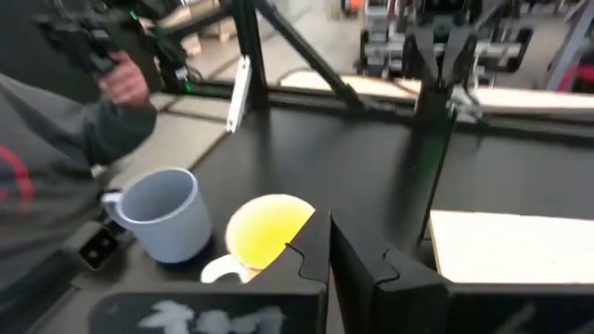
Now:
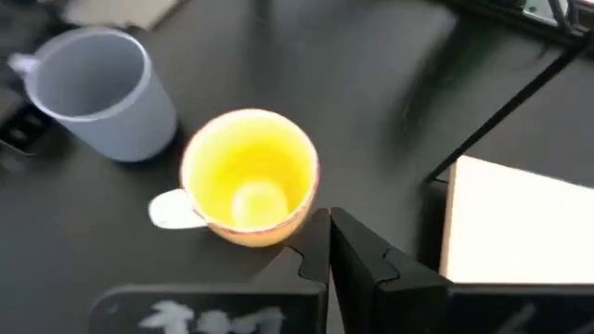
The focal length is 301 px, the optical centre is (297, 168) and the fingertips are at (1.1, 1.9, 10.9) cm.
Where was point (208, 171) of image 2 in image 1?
[246, 242]
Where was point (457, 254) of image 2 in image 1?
[447, 271]
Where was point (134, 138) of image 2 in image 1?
[178, 243]
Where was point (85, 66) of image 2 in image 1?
[151, 193]
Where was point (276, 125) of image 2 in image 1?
[293, 204]
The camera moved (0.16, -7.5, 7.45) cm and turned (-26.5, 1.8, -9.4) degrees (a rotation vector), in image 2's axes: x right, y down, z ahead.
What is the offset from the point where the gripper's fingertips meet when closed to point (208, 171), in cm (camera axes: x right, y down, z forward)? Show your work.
In image 1: (246, 242)
Lens distortion: small
Corrected for the turn = (246, 242) rotated by (26.5, -1.8, 9.4) degrees = (236, 91)
Parallax in y = 91 - 171 = -80 px
Pixels from centre = 91 - 168 = -77 px
Depth = (focal length * move down - pixels from centre * move ahead) / parallax = (301 * (-7.5) - (-77) * 7.45) / (-80) = (-2257.5 - (-573.65)) / (-80) = -1683.85 / (-80) = 21.0 cm
Right of the camera = (x - centre x) * depth / focal length = (208 - 297) * 21.0 / 301 = -6.2 cm
Down from the camera = (y - centre y) * depth / focal length = (171 - 168) * 21.0 / 301 = 0.2 cm
From the fingertips = (right, down, depth) - fingertips = (-6.2, 0.2, 21.0) - (1.1, 1.9, 10.9) = (-7.3, -1.7, 10.1) cm
Between the fingers? no
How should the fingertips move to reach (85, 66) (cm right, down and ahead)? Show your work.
In image 1: (151, 193)
Lens distortion: small
Corrected for the turn = (151, 193) rotated by (26.5, -1.8, 9.4) degrees = (135, 19)
Parallax in x = 135 - 85 = 50 px
Pixels from centre = 135 - 297 = -162 px
Depth = (focal length * move right - pixels from centre * move ahead) / parallax = (301 * 0.16 - (-162) * 7.45) / 50 = (48.16 - (-1206.9)) / 50 = 1255.06 / 50 = 25.1 cm
Right of the camera ~ -17.9 cm
Down from the camera ~ -8.7 cm
From the fingertips = (right, down, depth) - fingertips = (-17.9, -8.7, 25.1) - (1.1, 1.9, 10.9) = (-19.0, -10.6, 14.2) cm
Between the fingers? no
